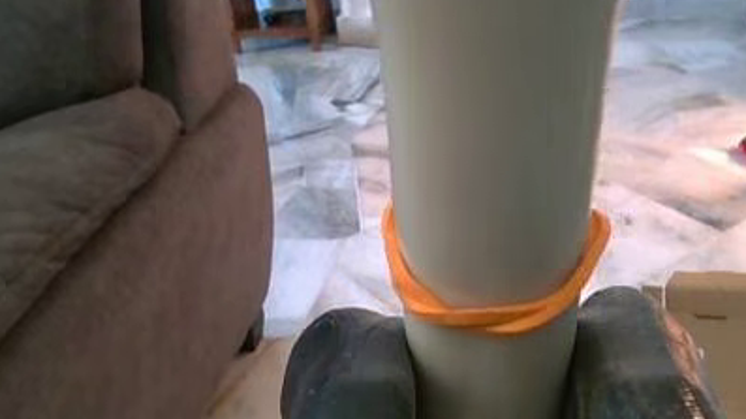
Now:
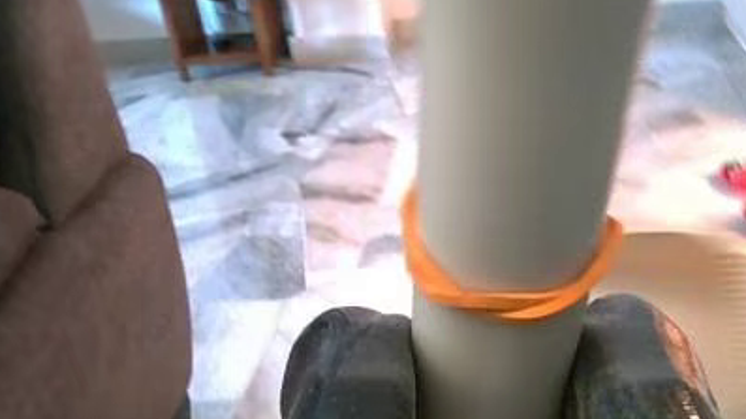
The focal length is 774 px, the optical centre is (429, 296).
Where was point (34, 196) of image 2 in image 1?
[175, 103]
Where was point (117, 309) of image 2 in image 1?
[230, 208]
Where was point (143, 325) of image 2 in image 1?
[246, 228]
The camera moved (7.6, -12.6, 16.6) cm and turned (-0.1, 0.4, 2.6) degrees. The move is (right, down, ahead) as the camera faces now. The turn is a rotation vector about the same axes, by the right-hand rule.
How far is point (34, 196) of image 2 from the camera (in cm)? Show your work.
Match in image 1: (175, 103)
Lens distortion: small
Corrected for the turn = (175, 103) rotated by (0.1, -0.4, -2.6) degrees = (160, 113)
Parallax in x = 160 - 34 = 126 px
Pixels from centre = 160 - 429 = -269 px
Depth = (focal length × move right - pixels from centre × move ahead) / parallax = (774 × 7.6 - (-269) × 16.6) / 126 = (5882.4 - (-4465.4)) / 126 = 10347.8 / 126 = 82.1 cm
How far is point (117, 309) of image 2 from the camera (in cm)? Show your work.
Match in image 1: (230, 208)
Lens distortion: small
Corrected for the turn = (230, 208) rotated by (0.1, -0.4, -2.6) degrees = (220, 216)
Parallax in x = 220 - 117 = 103 px
Pixels from centre = 220 - 429 = -209 px
Depth = (focal length × move right - pixels from centre × move ahead) / parallax = (774 × 7.6 - (-209) × 16.6) / 103 = (5882.4 - (-3469.4)) / 103 = 9351.8 / 103 = 90.8 cm
